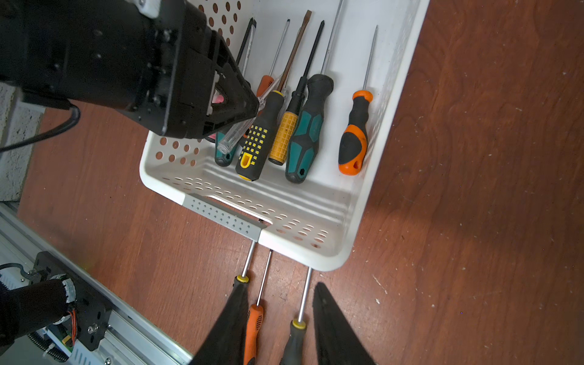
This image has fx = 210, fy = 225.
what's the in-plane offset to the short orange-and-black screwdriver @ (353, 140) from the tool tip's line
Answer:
7.2 centimeters to the right, 3.0 centimeters up
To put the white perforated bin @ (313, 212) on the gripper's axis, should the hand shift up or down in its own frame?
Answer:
down
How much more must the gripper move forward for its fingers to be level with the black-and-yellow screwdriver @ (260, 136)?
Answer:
about 14.7 centimeters
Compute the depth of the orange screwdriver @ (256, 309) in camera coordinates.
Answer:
about 22.9 centimeters
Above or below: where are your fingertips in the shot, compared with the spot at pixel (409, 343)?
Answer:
above
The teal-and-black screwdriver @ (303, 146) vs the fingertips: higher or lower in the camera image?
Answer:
higher
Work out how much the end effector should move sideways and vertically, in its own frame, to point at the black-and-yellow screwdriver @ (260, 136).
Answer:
1.9 centimeters to the left, 2.8 centimeters up
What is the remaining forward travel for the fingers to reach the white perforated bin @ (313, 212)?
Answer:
about 12.7 centimeters
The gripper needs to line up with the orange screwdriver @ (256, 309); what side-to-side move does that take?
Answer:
2.5 centimeters to the left
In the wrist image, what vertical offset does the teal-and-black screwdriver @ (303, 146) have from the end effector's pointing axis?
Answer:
2.2 centimeters up
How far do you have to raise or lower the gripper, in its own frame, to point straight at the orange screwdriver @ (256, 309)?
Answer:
13.8 centimeters down
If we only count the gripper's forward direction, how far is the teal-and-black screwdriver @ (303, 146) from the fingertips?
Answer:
about 13.5 centimeters
